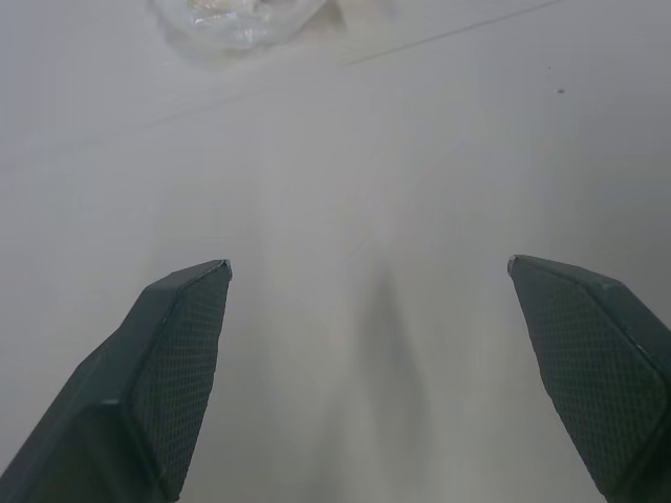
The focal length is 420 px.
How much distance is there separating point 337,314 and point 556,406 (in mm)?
90

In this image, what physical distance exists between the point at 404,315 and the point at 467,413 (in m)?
0.041

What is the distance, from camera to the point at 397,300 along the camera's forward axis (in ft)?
0.526

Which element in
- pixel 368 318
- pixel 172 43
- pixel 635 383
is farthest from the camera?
pixel 172 43

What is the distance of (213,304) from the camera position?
0.086 metres

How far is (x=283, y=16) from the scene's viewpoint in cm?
30.5

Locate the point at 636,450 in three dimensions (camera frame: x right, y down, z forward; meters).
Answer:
(0.046, 0.030, 0.062)

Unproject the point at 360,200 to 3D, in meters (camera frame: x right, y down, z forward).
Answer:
(0.012, -0.025, 0.192)

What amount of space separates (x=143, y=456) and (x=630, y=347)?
0.242ft

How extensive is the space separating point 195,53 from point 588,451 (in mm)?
318

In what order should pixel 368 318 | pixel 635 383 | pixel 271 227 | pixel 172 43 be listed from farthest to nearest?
pixel 172 43
pixel 271 227
pixel 368 318
pixel 635 383

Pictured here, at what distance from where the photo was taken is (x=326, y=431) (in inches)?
5.34

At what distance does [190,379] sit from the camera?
0.074 meters

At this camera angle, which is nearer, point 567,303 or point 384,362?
point 567,303

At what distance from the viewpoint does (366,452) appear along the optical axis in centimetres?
13.1

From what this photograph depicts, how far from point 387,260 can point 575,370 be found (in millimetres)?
101

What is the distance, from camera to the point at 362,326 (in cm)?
15.6

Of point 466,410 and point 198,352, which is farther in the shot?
point 466,410

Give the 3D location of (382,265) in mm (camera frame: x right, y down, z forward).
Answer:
(20, 5, 171)

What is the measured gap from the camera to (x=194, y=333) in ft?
0.249

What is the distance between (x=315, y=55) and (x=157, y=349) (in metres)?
0.260

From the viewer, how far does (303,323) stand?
158mm
